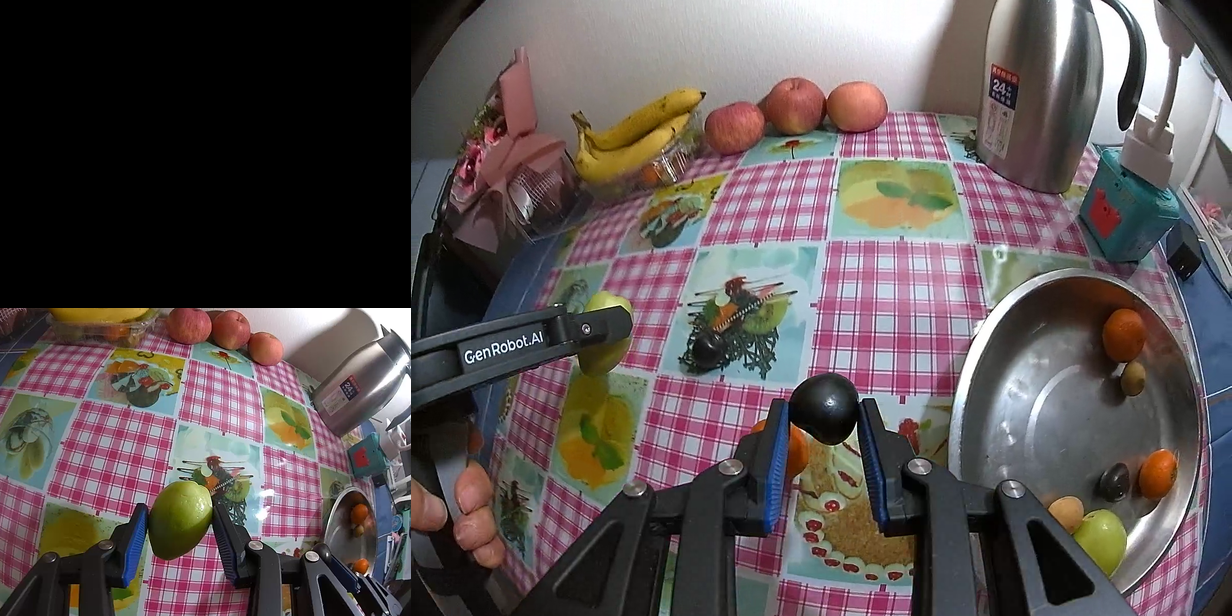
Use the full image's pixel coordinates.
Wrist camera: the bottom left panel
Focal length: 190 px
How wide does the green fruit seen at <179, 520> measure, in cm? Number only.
3.4
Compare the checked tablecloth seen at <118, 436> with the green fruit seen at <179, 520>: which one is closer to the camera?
green fruit
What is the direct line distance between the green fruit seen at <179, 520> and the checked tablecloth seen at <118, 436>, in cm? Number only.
14.3
